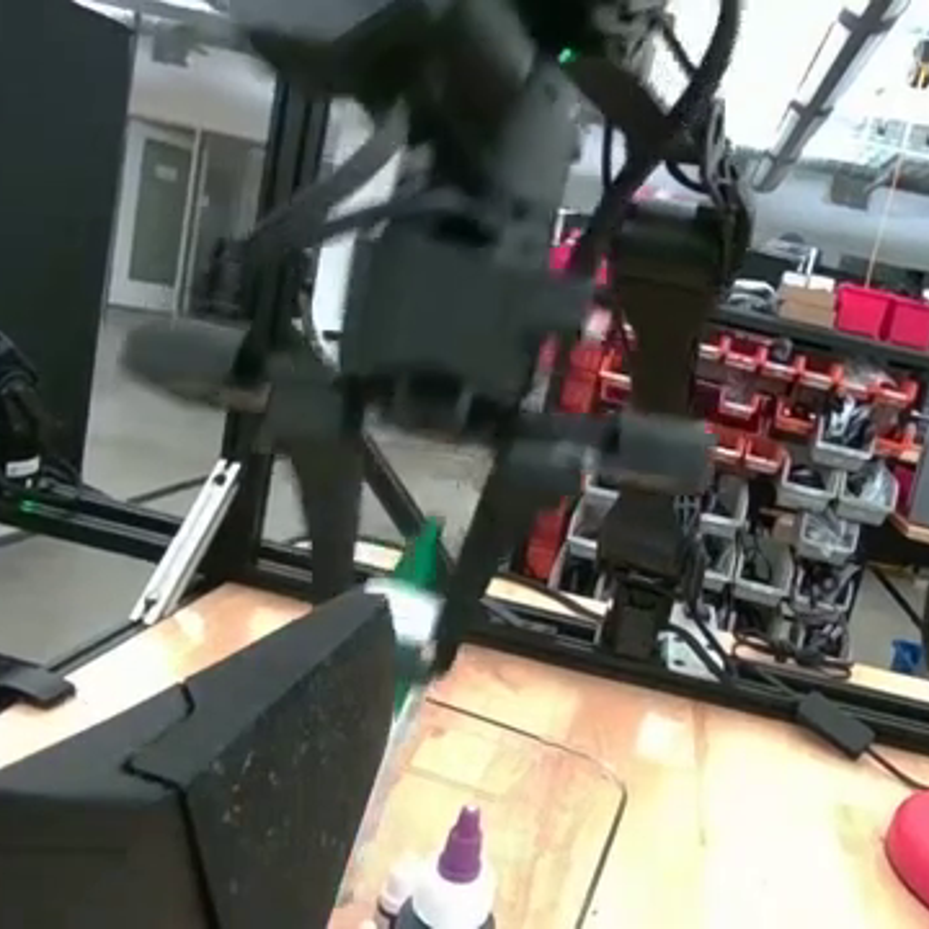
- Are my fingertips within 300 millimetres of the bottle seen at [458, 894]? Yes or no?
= yes
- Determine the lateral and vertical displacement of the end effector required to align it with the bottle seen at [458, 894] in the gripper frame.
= 54 millimetres to the left and 176 millimetres down
